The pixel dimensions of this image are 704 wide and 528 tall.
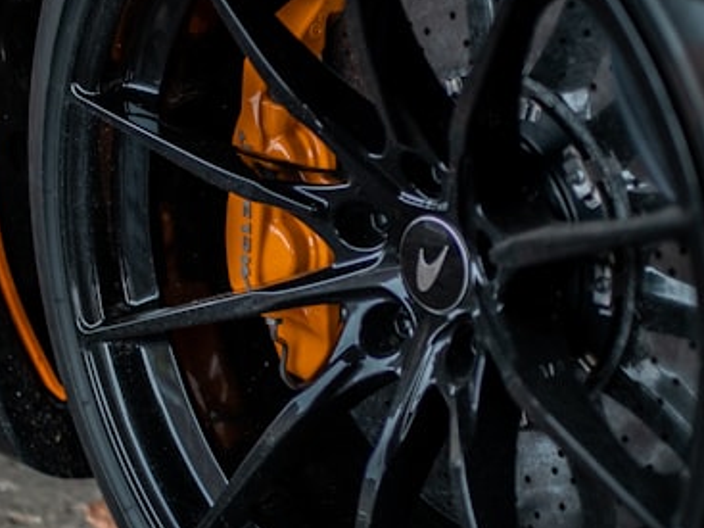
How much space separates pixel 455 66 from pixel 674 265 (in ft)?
0.97

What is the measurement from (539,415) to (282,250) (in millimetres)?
435

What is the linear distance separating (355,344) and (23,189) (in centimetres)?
50

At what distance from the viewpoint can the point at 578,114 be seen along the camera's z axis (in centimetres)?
136

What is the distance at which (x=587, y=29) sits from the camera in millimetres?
1381

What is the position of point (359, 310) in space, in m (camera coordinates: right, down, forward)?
(0.01, 0.04, 1.45)

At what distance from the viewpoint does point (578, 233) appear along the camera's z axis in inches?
46.9

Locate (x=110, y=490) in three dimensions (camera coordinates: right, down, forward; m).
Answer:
(-0.26, 0.24, 1.66)

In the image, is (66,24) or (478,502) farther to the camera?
(66,24)

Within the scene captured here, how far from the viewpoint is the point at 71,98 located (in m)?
1.57

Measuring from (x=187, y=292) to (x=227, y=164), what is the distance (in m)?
0.21

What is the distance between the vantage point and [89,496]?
7.30 ft

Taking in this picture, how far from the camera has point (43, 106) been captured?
161 centimetres

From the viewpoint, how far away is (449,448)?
4.40ft

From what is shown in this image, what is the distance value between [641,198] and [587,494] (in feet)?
1.03

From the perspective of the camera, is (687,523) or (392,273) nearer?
(687,523)

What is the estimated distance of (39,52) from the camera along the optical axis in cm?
161

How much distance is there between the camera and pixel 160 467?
5.32 ft

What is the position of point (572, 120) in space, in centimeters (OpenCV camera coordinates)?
(19, -13, 136)

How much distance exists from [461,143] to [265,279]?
1.26 ft
